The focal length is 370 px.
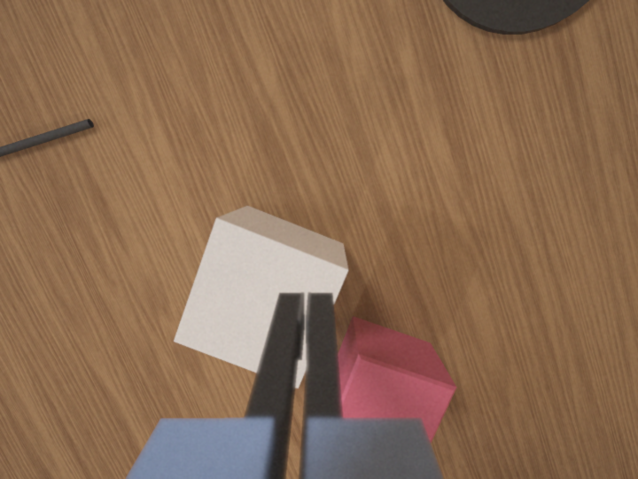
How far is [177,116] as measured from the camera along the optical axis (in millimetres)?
185

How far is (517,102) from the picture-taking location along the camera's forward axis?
0.588 ft

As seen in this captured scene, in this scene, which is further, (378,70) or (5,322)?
(5,322)

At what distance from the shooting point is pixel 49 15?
0.585ft

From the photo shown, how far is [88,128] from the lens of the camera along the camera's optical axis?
0.184 metres

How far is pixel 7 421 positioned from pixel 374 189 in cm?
25.3

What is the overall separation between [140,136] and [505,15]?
7.25 inches

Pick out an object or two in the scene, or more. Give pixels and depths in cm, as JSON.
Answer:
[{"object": "block", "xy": [253, 282], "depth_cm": 14.3}]

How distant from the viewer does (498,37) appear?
0.174 m

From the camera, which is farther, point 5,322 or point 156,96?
point 5,322

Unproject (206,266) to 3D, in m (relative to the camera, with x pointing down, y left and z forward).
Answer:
(0.010, 0.044, 0.142)

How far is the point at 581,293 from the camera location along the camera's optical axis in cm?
19.5

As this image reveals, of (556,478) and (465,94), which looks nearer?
(465,94)

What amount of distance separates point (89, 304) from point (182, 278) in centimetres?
5.5

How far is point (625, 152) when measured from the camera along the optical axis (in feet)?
0.597

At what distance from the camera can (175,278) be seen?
0.656 ft

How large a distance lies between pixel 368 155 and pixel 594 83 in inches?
4.42

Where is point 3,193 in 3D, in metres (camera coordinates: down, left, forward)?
(-0.024, 0.166, 0.194)
